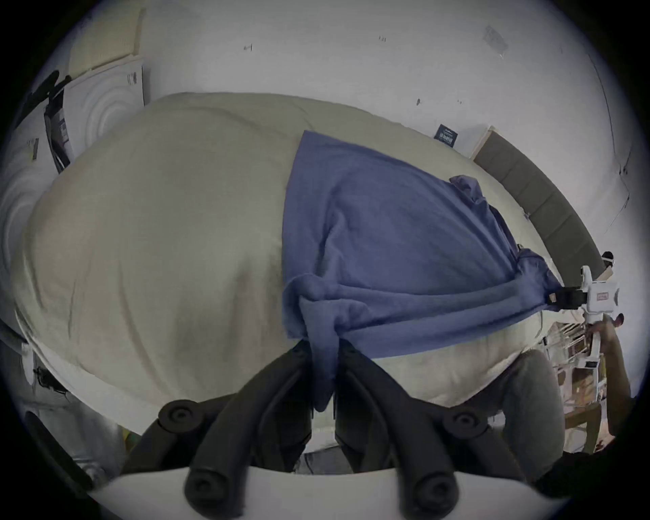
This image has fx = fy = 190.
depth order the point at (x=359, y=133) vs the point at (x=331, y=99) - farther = point at (x=331, y=99)
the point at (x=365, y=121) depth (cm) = 62.4
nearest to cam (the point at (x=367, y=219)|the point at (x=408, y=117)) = point at (x=367, y=219)
